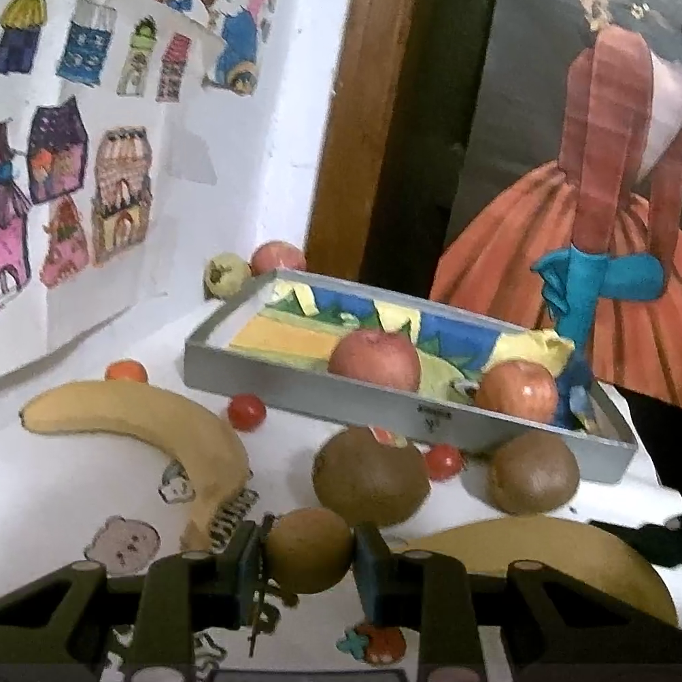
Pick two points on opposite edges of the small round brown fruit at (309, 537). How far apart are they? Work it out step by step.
Physical size ≈ 2.5 cm
Edges: (307, 507), (313, 593)
Apparent size = √((313 - 307)² + (593 - 507)²) = 86 px
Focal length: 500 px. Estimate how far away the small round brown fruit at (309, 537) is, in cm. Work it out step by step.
Depth = focal length · physical size / apparent size = 500 · 2.5 / 86 = 14.5 cm
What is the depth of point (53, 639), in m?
0.065
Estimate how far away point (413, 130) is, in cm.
72.3
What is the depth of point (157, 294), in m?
0.455
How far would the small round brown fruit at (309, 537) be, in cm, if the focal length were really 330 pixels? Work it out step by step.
Depth = focal length · physical size / apparent size = 330 · 2.5 / 86 = 9.6 cm
